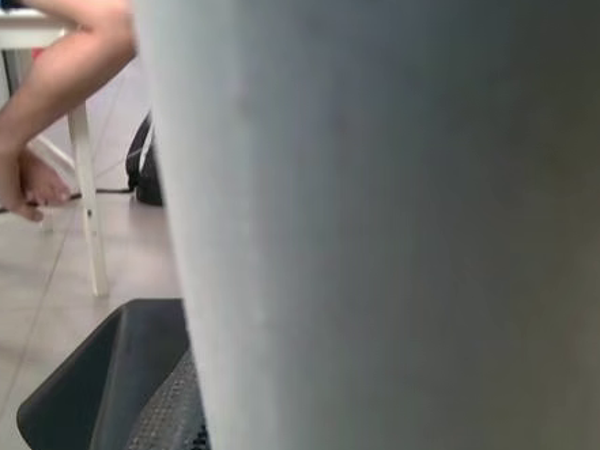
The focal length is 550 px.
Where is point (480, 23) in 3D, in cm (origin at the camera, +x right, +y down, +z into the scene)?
(1.4, -1.6, 4.3)

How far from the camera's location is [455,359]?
0.053 metres

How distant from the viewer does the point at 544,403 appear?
0.177 ft

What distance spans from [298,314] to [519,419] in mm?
25

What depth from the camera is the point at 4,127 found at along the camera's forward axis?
3.795ft

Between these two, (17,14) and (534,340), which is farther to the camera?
(17,14)

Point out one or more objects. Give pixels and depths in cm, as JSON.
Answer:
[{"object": "person", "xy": [23, 27], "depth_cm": 109.9}, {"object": "leg", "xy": [445, 219], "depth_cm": 4.9}]

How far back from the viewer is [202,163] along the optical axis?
5.3cm

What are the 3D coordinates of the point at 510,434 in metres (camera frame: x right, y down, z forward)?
(0.022, 0.022, 0.056)

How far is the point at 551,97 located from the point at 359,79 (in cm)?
1.6

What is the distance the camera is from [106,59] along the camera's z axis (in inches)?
42.48

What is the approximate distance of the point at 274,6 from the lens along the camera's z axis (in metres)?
0.045

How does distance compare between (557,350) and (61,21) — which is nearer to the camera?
(557,350)

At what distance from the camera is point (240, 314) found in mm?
57

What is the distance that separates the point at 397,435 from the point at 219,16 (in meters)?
0.045

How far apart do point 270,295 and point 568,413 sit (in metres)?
0.033

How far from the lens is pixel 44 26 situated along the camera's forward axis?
1109 millimetres
